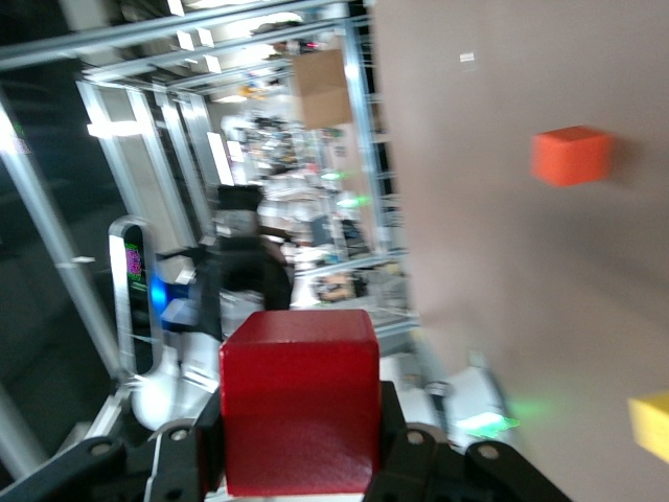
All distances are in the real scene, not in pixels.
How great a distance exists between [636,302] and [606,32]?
270mm

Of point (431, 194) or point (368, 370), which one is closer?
point (368, 370)

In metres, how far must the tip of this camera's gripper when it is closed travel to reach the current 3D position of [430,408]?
0.800

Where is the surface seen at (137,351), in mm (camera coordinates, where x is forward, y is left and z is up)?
(285, 142, -70)

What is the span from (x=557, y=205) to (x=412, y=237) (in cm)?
81.3

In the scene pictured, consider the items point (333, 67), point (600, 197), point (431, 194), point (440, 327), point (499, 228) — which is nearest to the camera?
point (600, 197)

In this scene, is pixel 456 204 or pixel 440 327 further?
pixel 440 327

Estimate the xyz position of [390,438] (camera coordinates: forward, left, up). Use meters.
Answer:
(0.119, -0.016, -0.055)

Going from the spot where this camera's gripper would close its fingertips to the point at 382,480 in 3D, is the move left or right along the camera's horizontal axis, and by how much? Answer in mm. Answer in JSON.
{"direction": "right", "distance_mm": 21}

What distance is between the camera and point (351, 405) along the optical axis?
0.128 m

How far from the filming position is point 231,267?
0.898 ft

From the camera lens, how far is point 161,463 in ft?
0.341

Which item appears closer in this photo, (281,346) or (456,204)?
(281,346)

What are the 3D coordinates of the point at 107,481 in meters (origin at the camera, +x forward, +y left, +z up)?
(0.101, 0.058, -0.058)

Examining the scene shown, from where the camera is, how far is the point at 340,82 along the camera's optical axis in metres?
2.064

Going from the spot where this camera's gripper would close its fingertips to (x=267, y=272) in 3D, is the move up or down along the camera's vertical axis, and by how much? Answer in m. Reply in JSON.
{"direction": "up", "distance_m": 0.046}

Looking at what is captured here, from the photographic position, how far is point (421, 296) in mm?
1372

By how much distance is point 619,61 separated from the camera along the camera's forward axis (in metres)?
0.375

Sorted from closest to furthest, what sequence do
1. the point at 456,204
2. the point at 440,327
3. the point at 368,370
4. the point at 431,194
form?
the point at 368,370 < the point at 456,204 < the point at 431,194 < the point at 440,327

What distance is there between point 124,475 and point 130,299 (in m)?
0.199

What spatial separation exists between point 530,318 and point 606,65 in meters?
0.391

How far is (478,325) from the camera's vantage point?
894 millimetres

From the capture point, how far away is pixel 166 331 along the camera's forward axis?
0.299 meters

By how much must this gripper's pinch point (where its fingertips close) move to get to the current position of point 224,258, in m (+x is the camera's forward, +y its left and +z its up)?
(0.109, 0.065, 0.056)

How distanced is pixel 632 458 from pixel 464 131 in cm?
55.3

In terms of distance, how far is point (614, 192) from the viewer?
416 mm
